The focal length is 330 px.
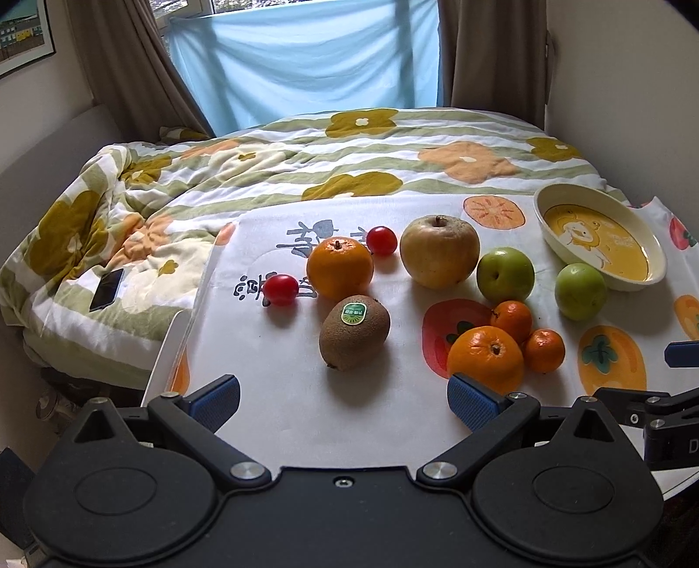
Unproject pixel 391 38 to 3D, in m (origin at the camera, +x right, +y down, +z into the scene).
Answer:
(0.223, -1.240, 1.142)

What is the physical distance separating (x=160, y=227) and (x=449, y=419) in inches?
35.31

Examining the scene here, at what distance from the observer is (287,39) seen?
1132 millimetres

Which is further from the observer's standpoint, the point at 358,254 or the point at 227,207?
the point at 227,207

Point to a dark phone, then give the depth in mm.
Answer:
[107, 289], 644 mm

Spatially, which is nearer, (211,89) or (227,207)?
(227,207)

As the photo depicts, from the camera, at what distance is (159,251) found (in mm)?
729

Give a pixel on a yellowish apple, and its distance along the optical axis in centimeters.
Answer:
(439, 251), 25.7 centimeters

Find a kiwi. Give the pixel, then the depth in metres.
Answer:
(354, 332), 0.237 metres

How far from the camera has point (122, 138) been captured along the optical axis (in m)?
1.209

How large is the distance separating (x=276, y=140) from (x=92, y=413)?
119.3 cm

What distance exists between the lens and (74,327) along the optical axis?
22.05 inches

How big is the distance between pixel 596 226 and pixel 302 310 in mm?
394

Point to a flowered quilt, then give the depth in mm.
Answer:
[306, 166], 927 mm

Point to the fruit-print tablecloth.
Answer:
(284,393)

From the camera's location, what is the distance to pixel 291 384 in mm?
250

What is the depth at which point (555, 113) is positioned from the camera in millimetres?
1065

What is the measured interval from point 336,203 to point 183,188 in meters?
0.770

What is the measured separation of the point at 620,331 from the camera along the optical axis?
23.4cm

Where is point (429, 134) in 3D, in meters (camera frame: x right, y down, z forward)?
(0.288, -0.568, 0.969)

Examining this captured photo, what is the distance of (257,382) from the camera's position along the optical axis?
0.831 ft

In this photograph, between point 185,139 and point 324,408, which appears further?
point 185,139
